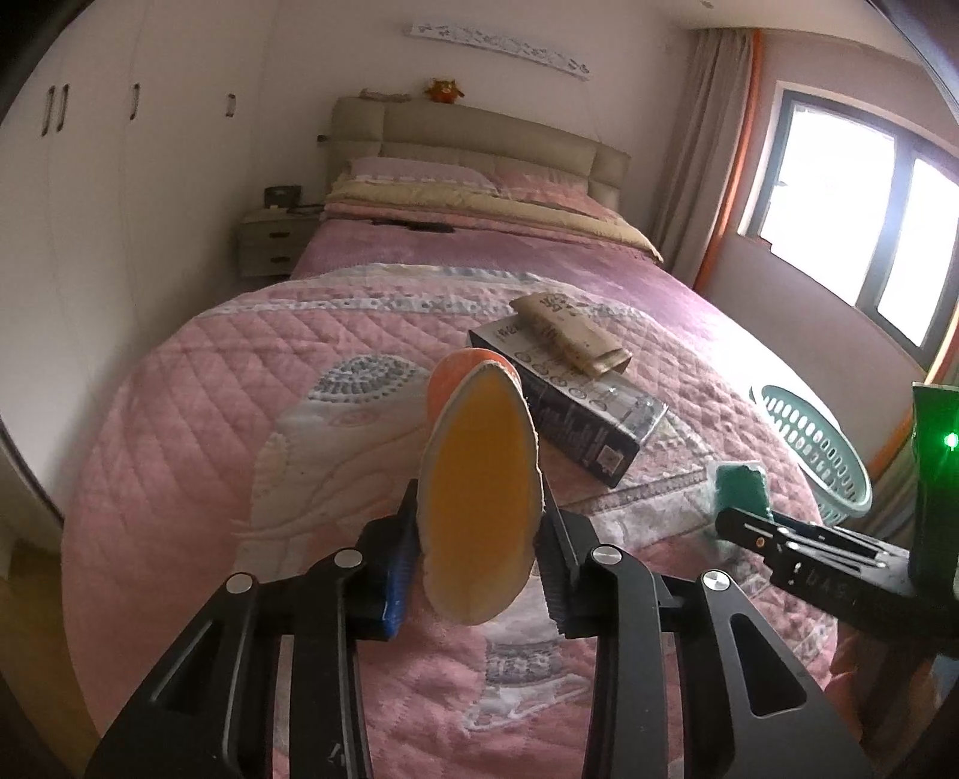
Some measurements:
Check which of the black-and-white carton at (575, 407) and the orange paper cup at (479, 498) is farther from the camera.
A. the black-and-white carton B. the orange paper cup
A
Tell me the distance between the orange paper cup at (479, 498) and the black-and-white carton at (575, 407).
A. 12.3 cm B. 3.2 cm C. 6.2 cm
A
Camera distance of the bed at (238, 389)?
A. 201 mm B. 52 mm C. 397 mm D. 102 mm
A
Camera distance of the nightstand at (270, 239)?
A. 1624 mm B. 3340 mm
A
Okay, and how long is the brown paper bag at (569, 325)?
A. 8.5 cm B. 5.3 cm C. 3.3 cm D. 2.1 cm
A
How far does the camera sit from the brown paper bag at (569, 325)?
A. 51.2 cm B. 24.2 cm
B
